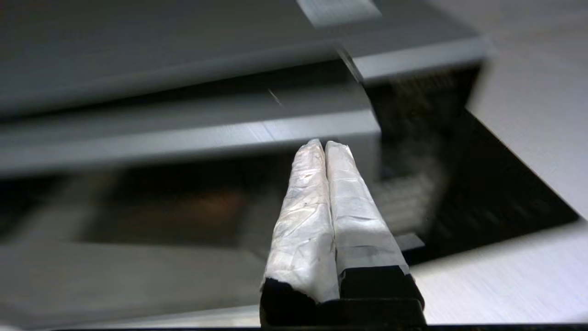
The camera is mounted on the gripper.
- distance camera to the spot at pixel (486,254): 0.36 meters
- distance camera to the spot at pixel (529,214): 0.38 meters
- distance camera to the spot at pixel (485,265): 0.35 meters
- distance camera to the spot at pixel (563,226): 0.37 meters
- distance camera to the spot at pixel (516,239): 0.36 meters
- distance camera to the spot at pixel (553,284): 0.33 meters
